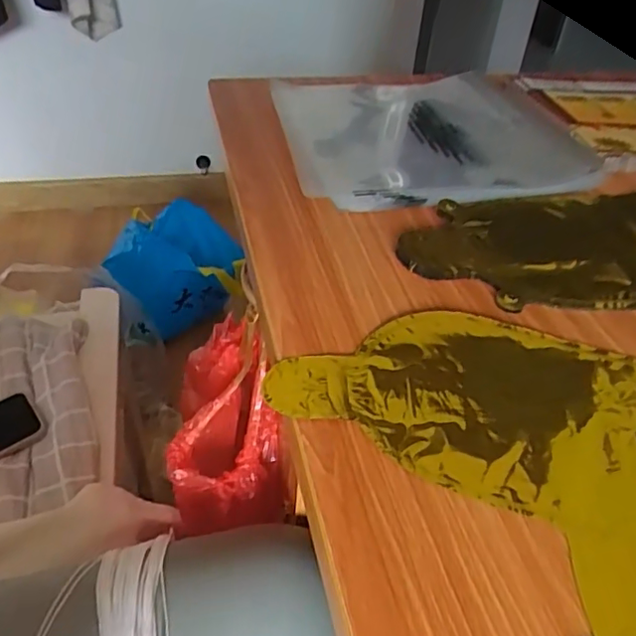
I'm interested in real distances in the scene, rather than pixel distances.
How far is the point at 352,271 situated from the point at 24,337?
22.05 inches

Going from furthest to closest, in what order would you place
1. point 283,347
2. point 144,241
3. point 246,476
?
1. point 144,241
2. point 246,476
3. point 283,347

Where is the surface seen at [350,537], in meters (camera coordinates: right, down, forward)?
(0.012, 0.079, 0.207)

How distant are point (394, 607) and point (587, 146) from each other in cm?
38.0

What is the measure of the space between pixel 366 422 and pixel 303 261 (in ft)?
0.384

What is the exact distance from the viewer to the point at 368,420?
0.806 ft

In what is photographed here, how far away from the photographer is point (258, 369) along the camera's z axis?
0.469 meters

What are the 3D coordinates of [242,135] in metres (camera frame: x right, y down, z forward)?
(-0.061, -0.149, 0.471)

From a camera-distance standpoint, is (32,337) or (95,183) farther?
(95,183)

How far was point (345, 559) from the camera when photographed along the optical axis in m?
0.201

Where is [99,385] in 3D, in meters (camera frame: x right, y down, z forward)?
(-0.263, 0.081, 0.695)

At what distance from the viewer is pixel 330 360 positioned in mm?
270

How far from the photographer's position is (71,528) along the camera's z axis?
1.551 feet

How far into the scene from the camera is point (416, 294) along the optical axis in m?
0.308

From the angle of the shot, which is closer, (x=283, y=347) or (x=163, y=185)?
(x=283, y=347)

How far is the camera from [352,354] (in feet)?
0.903

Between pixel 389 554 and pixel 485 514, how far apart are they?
41 mm

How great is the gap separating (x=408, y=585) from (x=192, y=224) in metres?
1.272

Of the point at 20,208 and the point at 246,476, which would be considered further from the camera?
the point at 20,208

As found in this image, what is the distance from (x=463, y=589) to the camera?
0.636 ft

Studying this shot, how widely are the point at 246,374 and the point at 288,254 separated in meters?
0.172

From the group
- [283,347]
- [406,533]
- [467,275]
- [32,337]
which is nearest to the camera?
[406,533]

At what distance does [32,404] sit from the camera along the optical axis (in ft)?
2.113
